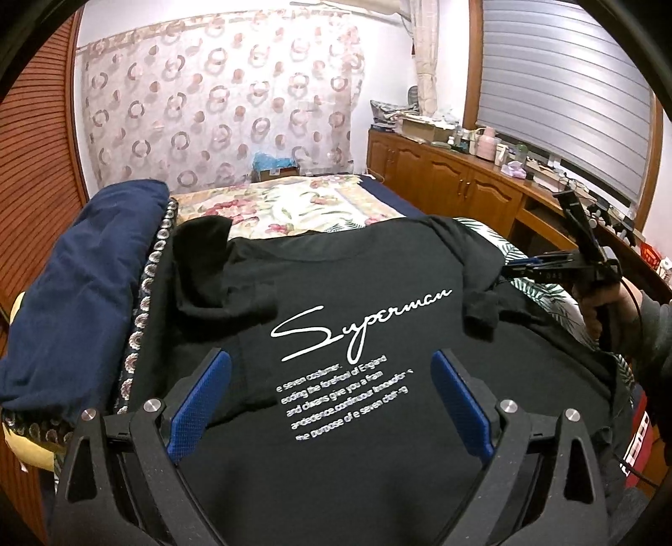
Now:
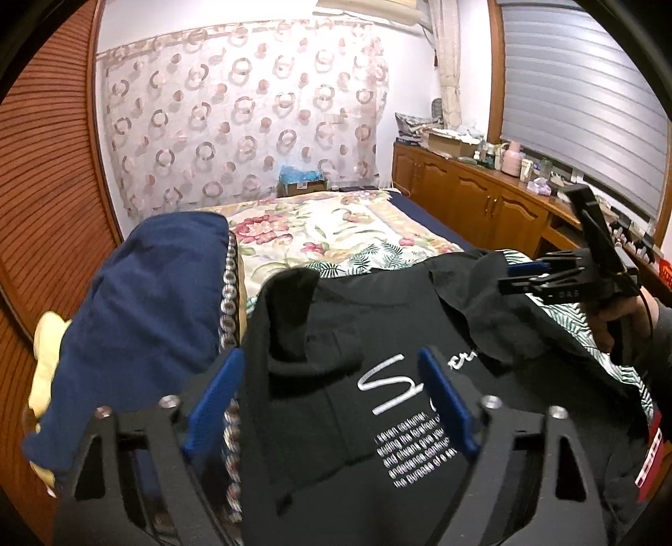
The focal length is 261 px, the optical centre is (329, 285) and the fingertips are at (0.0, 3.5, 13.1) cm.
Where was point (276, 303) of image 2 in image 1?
[190, 249]
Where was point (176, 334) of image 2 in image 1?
[103, 273]
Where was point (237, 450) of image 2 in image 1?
[134, 373]
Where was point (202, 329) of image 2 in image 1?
[121, 267]
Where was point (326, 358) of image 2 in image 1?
[239, 304]
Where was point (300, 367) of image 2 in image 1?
[213, 311]
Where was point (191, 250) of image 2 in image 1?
[128, 208]
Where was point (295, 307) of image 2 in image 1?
[209, 254]
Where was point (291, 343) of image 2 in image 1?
[208, 291]
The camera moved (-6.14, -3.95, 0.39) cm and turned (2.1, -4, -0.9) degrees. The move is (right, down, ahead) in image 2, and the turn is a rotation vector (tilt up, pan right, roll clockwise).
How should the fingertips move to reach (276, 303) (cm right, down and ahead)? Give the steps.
Match in image 1: (190, 249)
Lens distortion: too large to triangulate
Depth by eye ≈ 19.8 cm
Right of the camera = (x − centre x) × depth ÷ focal length = (276 − 329) × 19.8 ÷ 261 = -4.0 cm
Down from the camera = (y − centre y) × depth ÷ focal length = (303 − 285) × 19.8 ÷ 261 = 1.4 cm
From the fingertips = (right, down, depth) − fingertips = (-4.0, 1.4, 19.8) − (0.0, 3.5, 13.1) = (-4.0, -2.1, 6.7) cm
Between the fingers? no
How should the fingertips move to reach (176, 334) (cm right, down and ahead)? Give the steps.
Match in image 1: (103, 273)
Lens distortion: too large to triangulate
Depth by eye ≈ 15.3 cm
Right of the camera ≈ -10.4 cm
Down from the camera ≈ 3.3 cm
From the fingertips = (right, down, depth) − fingertips = (-10.4, 3.3, 15.3) − (0.0, 3.5, 13.1) = (-10.4, -0.2, 2.2) cm
Between the fingers? no
